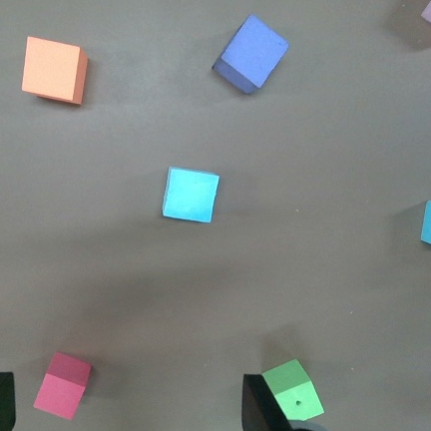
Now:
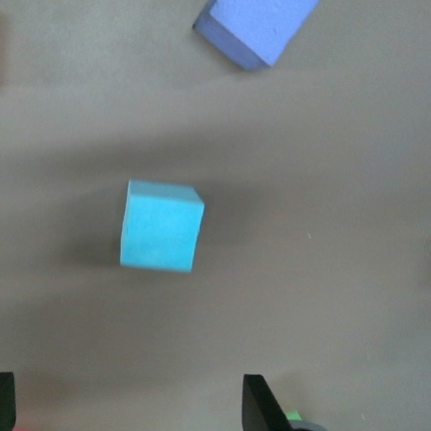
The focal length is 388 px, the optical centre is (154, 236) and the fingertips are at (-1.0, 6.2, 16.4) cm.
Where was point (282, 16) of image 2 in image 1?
[265, 59]
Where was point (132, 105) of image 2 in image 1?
[172, 116]
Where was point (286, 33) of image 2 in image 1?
[268, 69]
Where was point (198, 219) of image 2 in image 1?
[215, 186]
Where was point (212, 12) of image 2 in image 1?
[222, 57]
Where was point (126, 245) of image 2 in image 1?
[167, 203]
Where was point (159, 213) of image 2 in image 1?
[189, 181]
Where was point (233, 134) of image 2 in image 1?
[239, 135]
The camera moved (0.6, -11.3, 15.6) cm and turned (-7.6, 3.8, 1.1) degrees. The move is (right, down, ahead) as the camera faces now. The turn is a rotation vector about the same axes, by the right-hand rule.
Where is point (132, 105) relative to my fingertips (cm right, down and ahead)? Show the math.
In image 1: (172, 116)
Lens distortion: small
With the camera's turn undone = (172, 116) rotated by (7.6, -3.8, -1.1) degrees = (144, 57)
Parallax in y = 57 - 105 = -48 px
Pixels from centre = 57 - 236 = -179 px
Depth = (focal length × move down - pixels from centre × move ahead) / parallax = (388 × (-11.3) - (-179) × 15.6) / (-48) = (-4384.4 - (-2792.4)) / (-48) = -1592 / (-48) = 33.2 cm
Right of the camera = (x - centre x) × depth / focal length = (132 - 154) × 33.2 / 388 = -1.9 cm
Down from the camera = (y - centre y) × depth / focal length = (105 - 236) × 33.2 / 388 = -11.2 cm
Offset = (right, down, depth) - fingertips = (-1.9, -11.2, 33.2) - (-1.0, 6.2, 16.4) = (-0.9, -17.4, 16.8) cm
Would the fingertips close on that exact spot? no
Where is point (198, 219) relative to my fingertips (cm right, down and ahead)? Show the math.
In image 1: (215, 186)
Lens distortion: small
With the camera's turn undone = (215, 186) rotated by (7.6, -3.8, -1.1) degrees = (189, 132)
Parallax in y = 132 - 219 = -87 px
Pixels from centre = 132 - 236 = -104 px
Depth = (focal length × move down - pixels from centre × move ahead) / parallax = (388 × (-11.3) - (-104) × 15.6) / (-87) = (-4384.4 - (-1622.4)) / (-87) = -2762 / (-87) = 31.7 cm
Right of the camera = (x - centre x) × depth / focal length = (198 - 154) × 31.7 / 388 = 3.6 cm
Down from the camera = (y - centre y) × depth / focal length = (219 - 236) × 31.7 / 388 = -1.4 cm
Offset = (right, down, depth) - fingertips = (3.6, -1.4, 31.7) - (-1.0, 6.2, 16.4) = (4.6, -7.6, 15.3) cm
Would the fingertips close on that exact spot? no
